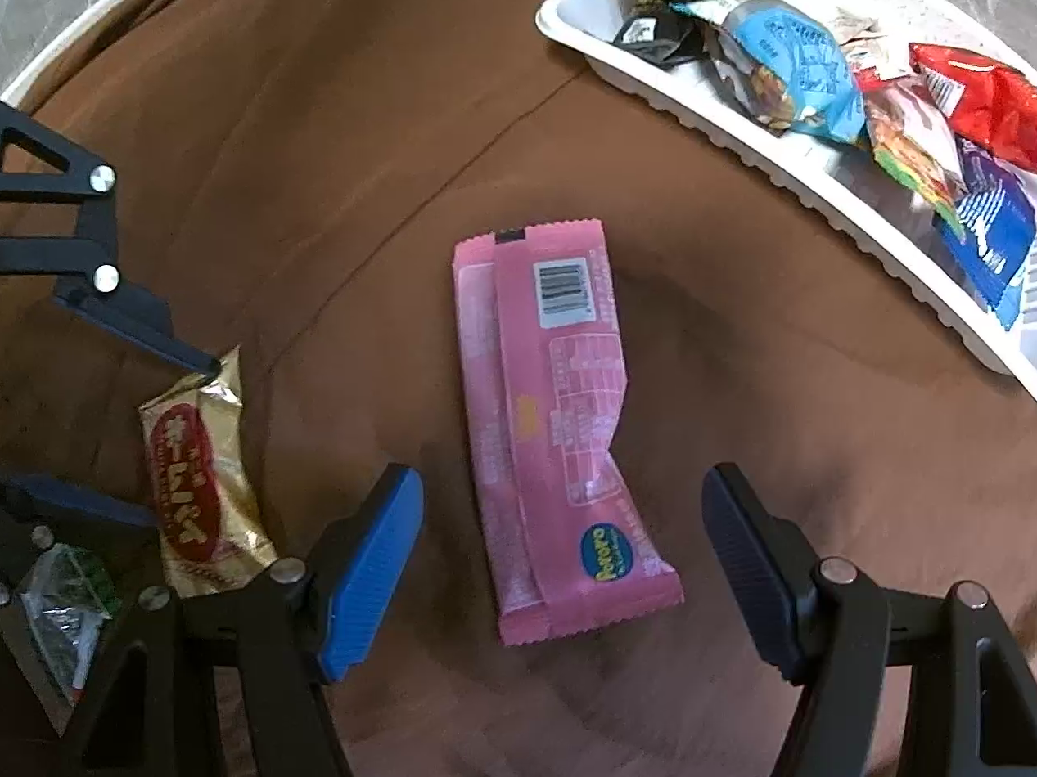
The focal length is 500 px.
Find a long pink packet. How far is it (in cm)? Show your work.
Location: (549, 419)
Edges: (469, 445), (619, 420)
Size in the image = √((619 − 469)² + (445 − 420)²) = 152 px
Actual size ≈ 4.1 cm
Distance = focal length × actual size ÷ size in the image = 500 × 4.1 ÷ 152 = 13.5 cm
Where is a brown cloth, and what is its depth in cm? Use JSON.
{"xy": [412, 119], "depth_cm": 19.2}
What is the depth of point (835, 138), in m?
0.175
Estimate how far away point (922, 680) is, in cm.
5.5
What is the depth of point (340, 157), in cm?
18.4
